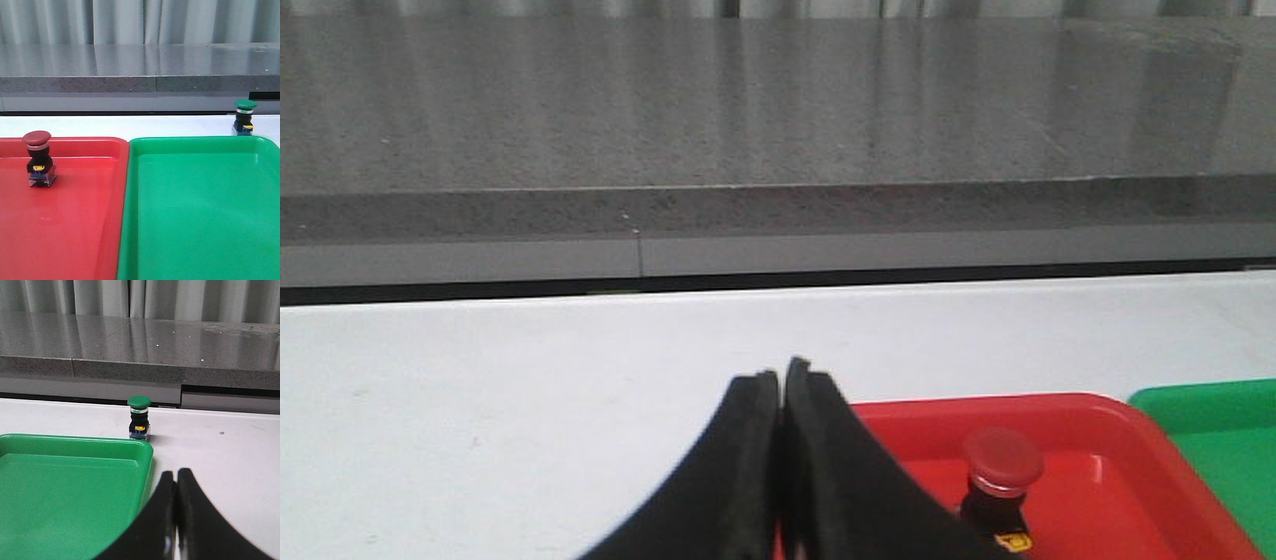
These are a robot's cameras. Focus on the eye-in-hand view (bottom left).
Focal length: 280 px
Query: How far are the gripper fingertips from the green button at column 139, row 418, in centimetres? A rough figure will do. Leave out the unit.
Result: 35
